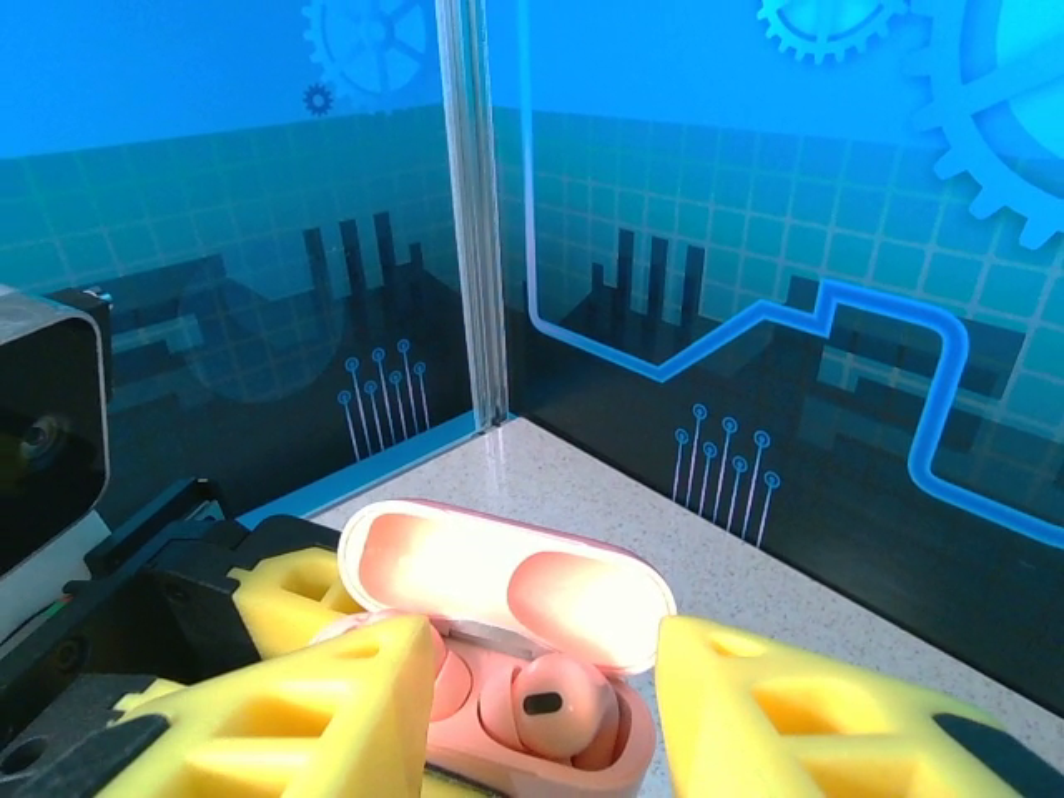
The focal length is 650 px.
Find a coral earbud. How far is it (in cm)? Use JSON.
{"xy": [556, 707], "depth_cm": 10.2}
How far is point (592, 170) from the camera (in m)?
0.682
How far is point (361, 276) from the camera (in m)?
0.765
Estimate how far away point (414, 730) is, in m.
0.082
